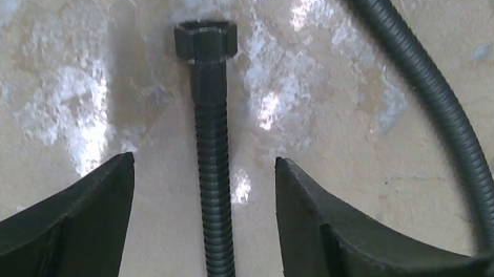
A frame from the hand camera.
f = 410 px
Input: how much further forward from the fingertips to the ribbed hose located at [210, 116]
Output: Roughly 0.9 in ahead of the tips.
